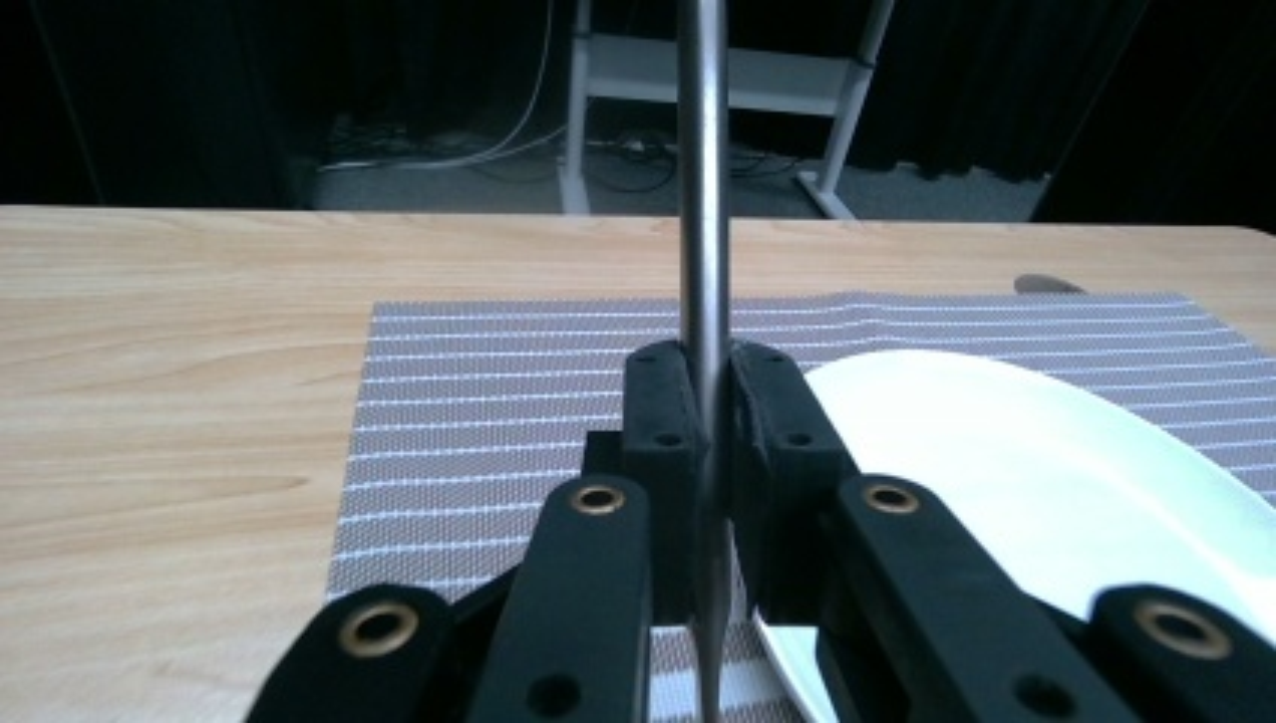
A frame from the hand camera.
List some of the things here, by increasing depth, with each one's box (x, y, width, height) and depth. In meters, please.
- gray striped placemat: [328, 292, 948, 428]; 0.241 m
- white plate: [758, 349, 518, 371]; 0.245 m
- black curtain: [6, 0, 334, 208]; 1.088 m
- black curtain: [1035, 0, 241, 232]; 1.116 m
- white metal stand: [560, 0, 334, 220]; 1.550 m
- black curtain: [343, 0, 232, 139]; 1.698 m
- black curtain: [596, 0, 551, 178]; 2.020 m

